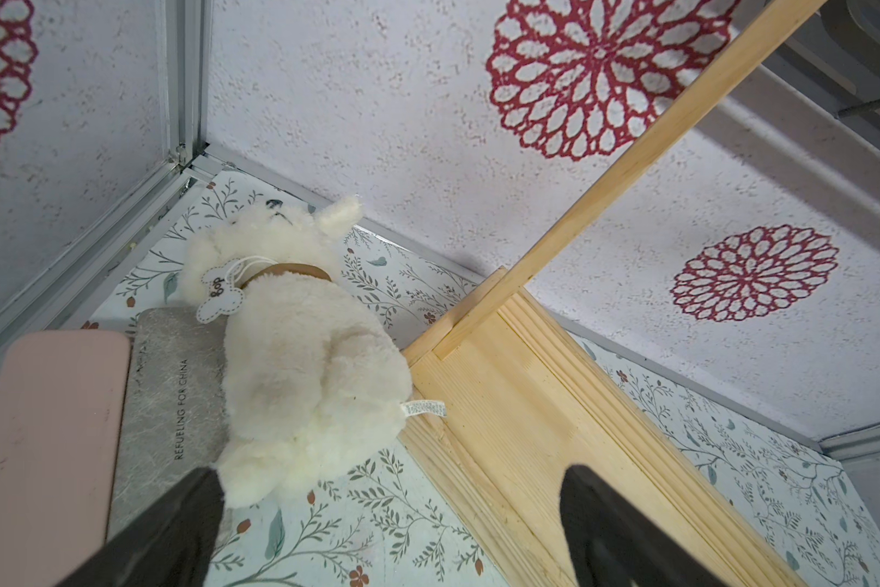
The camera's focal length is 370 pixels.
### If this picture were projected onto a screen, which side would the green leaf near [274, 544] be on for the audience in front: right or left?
Left.

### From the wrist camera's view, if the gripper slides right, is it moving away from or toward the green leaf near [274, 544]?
Away from.

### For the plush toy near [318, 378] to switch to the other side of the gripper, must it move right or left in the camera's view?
Right.

